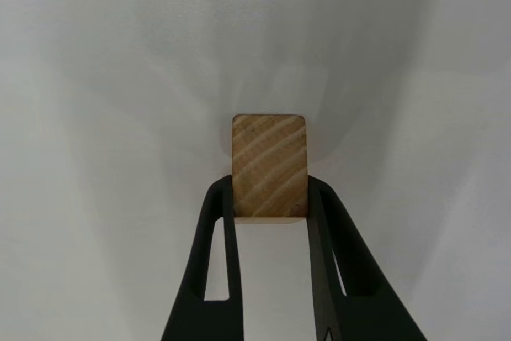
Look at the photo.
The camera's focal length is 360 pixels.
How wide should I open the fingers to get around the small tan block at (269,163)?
0.024 metres
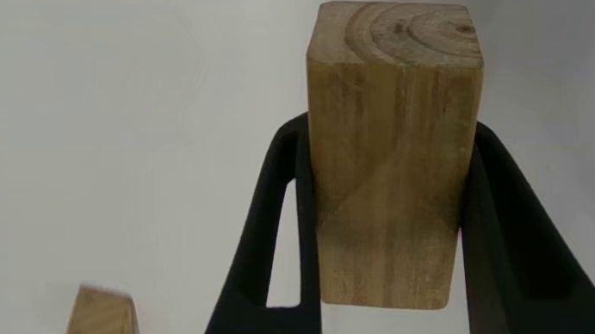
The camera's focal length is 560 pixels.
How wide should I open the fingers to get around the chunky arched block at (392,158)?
0.029 metres
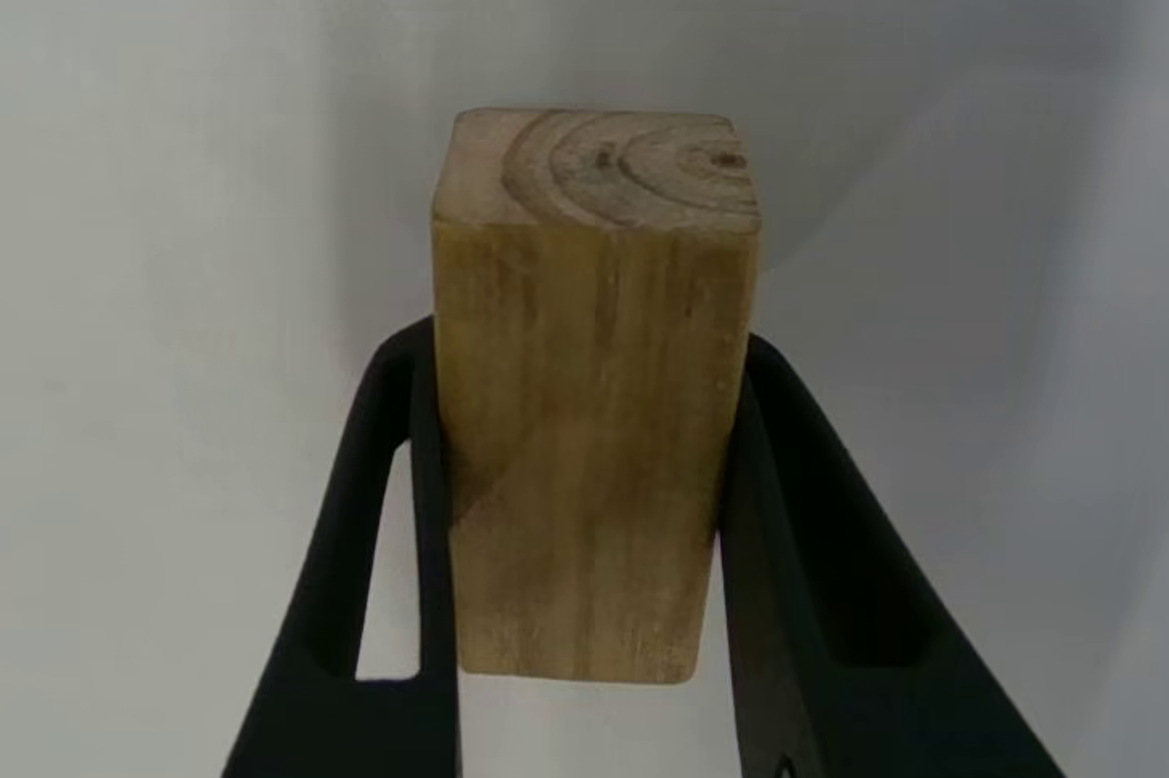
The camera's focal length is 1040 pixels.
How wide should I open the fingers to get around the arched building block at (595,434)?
0.029 metres
